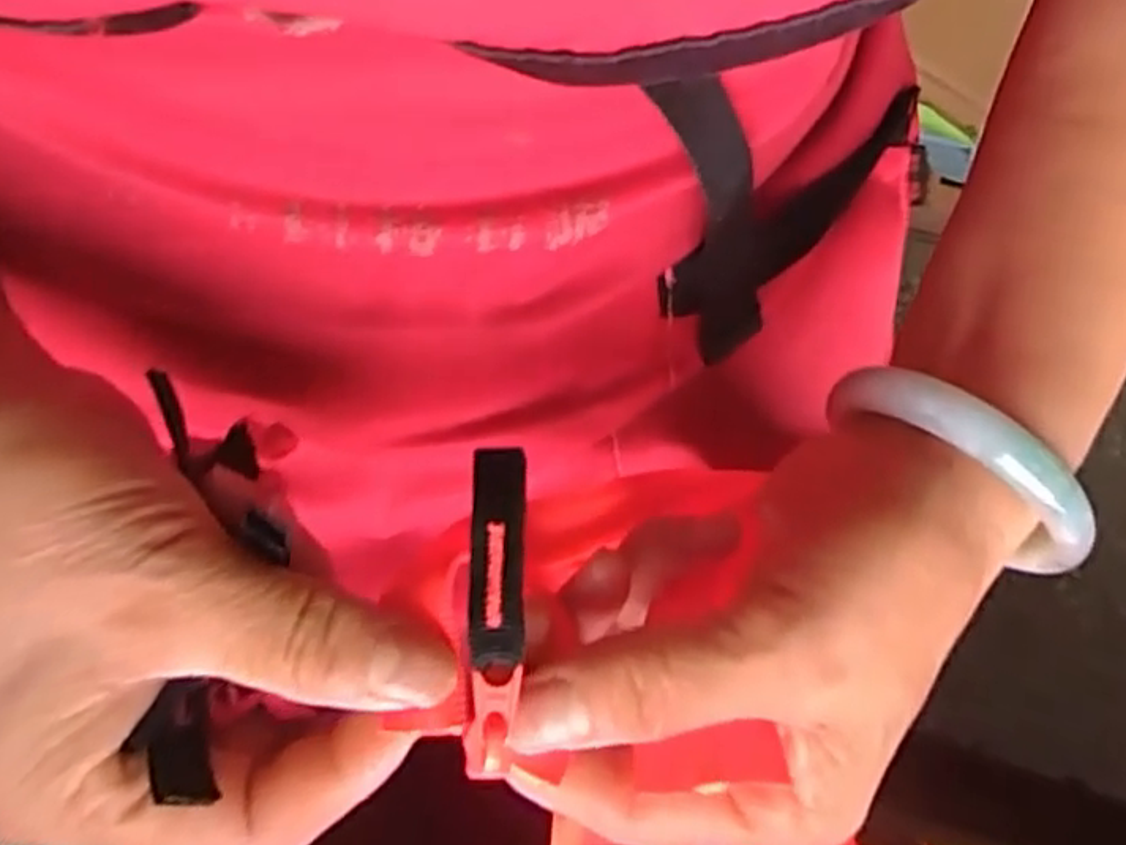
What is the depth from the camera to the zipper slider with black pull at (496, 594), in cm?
20.4
